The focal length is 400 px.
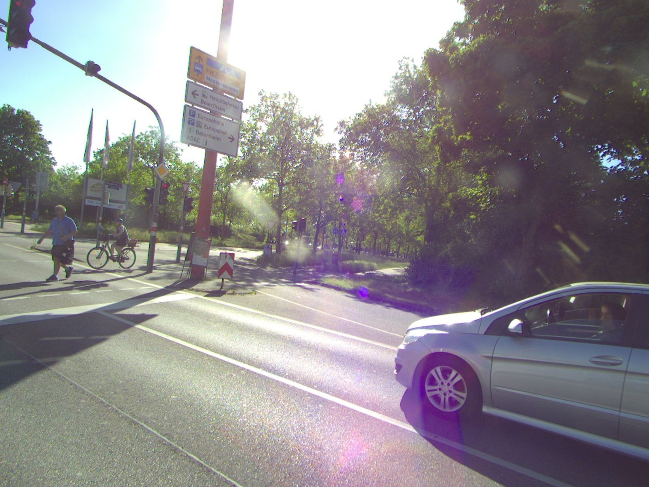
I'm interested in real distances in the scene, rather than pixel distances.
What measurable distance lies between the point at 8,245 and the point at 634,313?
21.4 m

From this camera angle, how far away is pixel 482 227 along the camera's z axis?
16.8 metres

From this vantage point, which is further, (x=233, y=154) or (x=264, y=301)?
(x=233, y=154)

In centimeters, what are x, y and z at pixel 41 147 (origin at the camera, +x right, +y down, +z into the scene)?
(-3974, -1287, 5883)

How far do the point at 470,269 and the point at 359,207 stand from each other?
17.8 m

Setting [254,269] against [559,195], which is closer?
[559,195]

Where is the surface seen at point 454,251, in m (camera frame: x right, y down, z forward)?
(5.33, 0.33, 16.15)

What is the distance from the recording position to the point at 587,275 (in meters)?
12.3

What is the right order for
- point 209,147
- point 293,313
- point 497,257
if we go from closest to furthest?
point 293,313 < point 209,147 < point 497,257

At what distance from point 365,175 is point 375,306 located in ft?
60.4

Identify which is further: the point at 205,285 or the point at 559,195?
the point at 205,285

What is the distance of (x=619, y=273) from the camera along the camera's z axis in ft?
38.9

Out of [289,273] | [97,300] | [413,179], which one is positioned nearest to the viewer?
[97,300]

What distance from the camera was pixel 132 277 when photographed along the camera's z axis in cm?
1261

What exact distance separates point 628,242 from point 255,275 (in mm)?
15032

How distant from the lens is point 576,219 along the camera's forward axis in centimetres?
1508

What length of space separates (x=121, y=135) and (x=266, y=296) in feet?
117

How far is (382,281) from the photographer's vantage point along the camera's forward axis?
70.0 feet

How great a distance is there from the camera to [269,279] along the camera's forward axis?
17.8m

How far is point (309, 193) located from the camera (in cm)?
3310

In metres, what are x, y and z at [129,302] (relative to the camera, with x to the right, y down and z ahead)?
(-3.96, 1.16, 8.33)

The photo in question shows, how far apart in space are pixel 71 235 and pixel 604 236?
16826 millimetres

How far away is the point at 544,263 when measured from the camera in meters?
15.3
